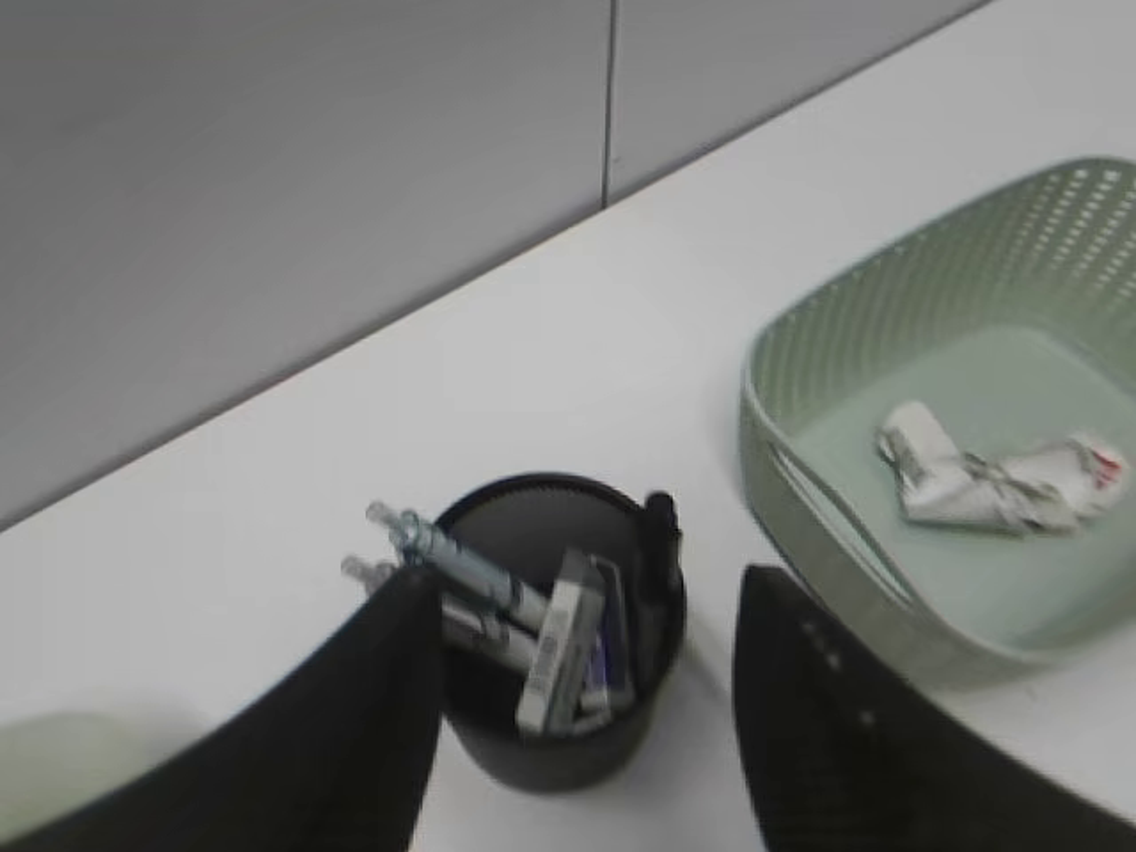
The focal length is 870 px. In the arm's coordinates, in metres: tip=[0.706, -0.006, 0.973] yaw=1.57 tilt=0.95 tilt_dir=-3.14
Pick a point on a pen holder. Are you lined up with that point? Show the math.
Pen holder: at (547, 765)
Going straight down, the gripper lands at: (583, 843)
Error right in the image ~ -0.011 m
Error up in the image ~ 0.011 m
Image right, in the arm's axes = (cos(yaw), sin(yaw)) = (cos(1.57), sin(1.57)) = (0.001, 1.000)
Image up, in the arm's axes = (-sin(yaw), cos(yaw)) = (-1.000, 0.001)
Move = error right * image right + error up * image up = -0.011 * (0.001, 1.000) + 0.011 * (-1.000, 0.001) = (-0.011, -0.011) m
Target = tip + move = (0.706, -0.006) + (-0.011, -0.011) = (0.695, -0.017) m
Distance to move = sqrt((-0.011)**2 + (-0.011)**2) = 0.016 m
Lined up (within 0.02 m)? 0.016 < 0.02, so yes
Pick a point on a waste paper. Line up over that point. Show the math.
Waste paper: at (994, 481)
Going straight down, the gripper lands at: (583, 843)
Error right in the image ~ 0.162 m
Error up in the image ~ 0.126 m
Image right, in the arm's axes = (cos(yaw), sin(yaw)) = (cos(1.57), sin(1.57)) = (0.001, 1.000)
Image up, in the arm's axes = (-sin(yaw), cos(yaw)) = (-1.000, 0.001)
Move = error right * image right + error up * image up = 0.162 * (0.001, 1.000) + 0.126 * (-1.000, 0.001) = (-0.126, 0.162) m
Target = tip + move = (0.706, -0.006) + (-0.126, 0.162) = (0.580, 0.156) m
Distance to move = sqrt((-0.126)**2 + 0.162**2) = 0.205 m
Lined up already (within 0.02 m)? 0.205 >= 0.02, so no
